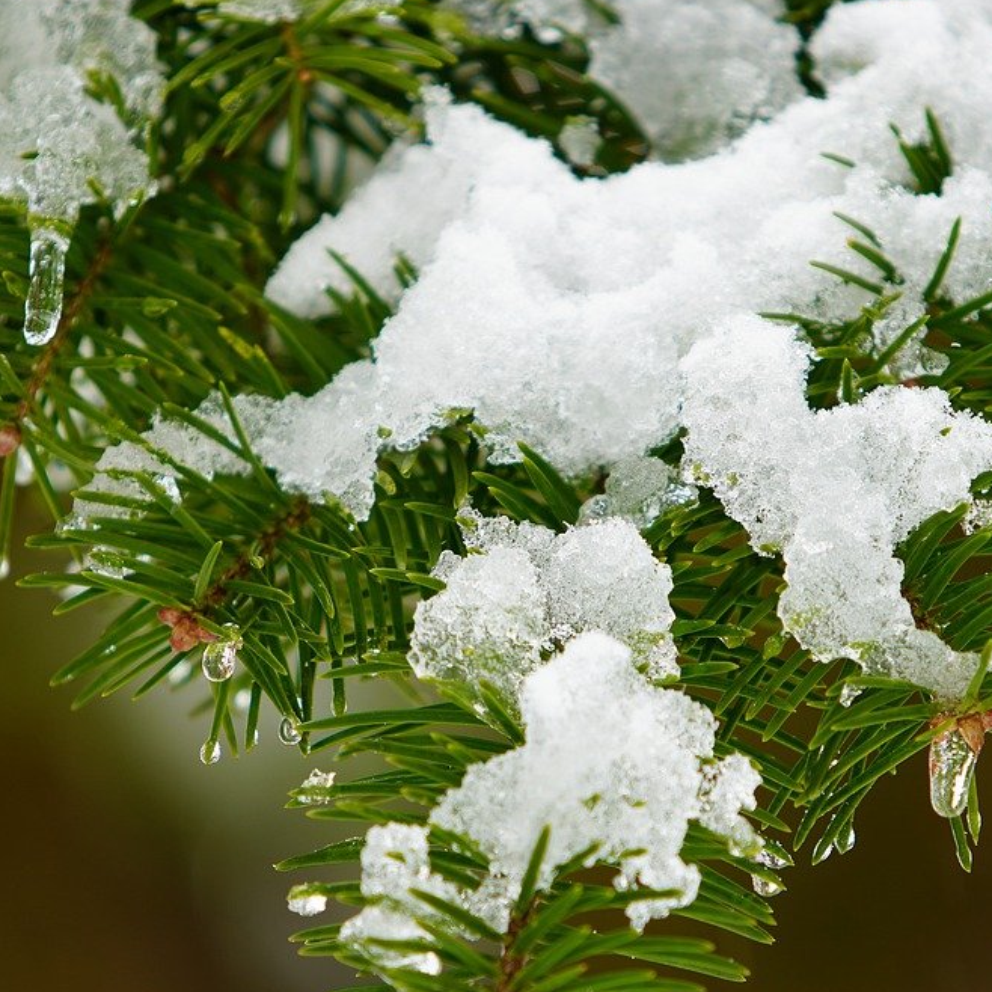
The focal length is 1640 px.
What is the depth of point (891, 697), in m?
0.20
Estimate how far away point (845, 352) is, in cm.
20.5
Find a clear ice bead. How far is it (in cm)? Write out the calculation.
Location: (44, 288)
Edge pixels: (38, 344), (50, 229)
Apparent size = √((50 − 38)² + (344 − 229)²) = 116 px
Physical size ≈ 1.5 cm
Distance = focal length × physical size ÷ apparent size = 1640 × 1.5 ÷ 116 = 21.2 cm
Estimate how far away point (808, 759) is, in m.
0.20
